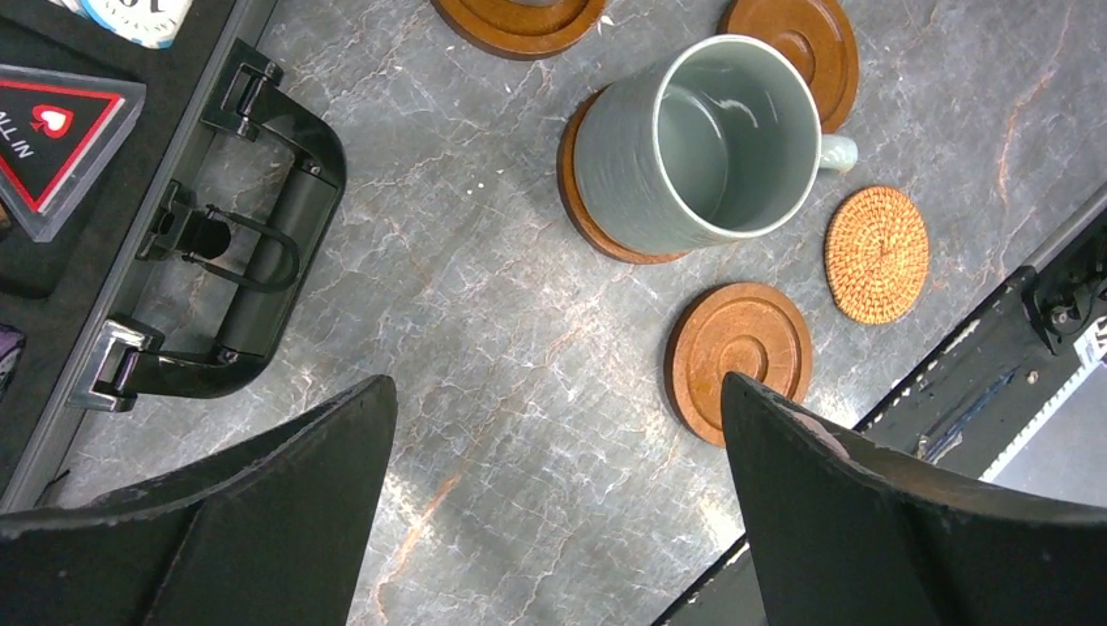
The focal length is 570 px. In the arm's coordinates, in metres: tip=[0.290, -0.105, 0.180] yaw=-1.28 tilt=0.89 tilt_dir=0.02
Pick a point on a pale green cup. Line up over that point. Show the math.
Pale green cup: at (701, 153)
Spot straight below the gripper: (462, 338)
Offset right in the picture ≈ 0.144 m
Offset up in the picture ≈ 0.108 m
Picture right, in the arm's axes = (cos(yaw), sin(yaw)) = (cos(-1.28), sin(-1.28)) = (0.287, -0.958)
Picture up, in the arm's axes = (-sin(yaw), cos(yaw)) = (0.958, 0.287)
Move = offset right × picture right + offset up × picture up = 0.144 × (0.287, -0.958) + 0.108 × (0.958, 0.287) = (0.145, -0.107) m
New position = tip + move = (0.290, -0.105) + (0.145, -0.107) = (0.435, -0.212) m
Distance to move = √(0.145² + (-0.107)²) = 0.180 m
Lined up before moving (within 0.02 m)? 0.180 ≥ 0.02, so no
